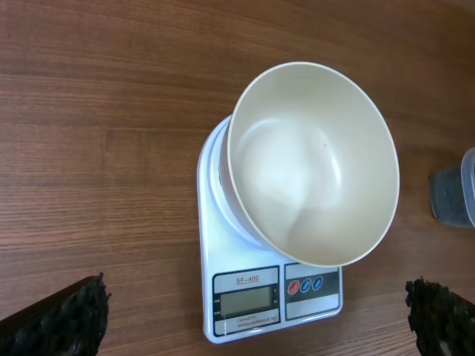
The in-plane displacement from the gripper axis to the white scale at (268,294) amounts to 0.3 cm to the right and 16.1 cm down.
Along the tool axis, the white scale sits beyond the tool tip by 16.0 cm.
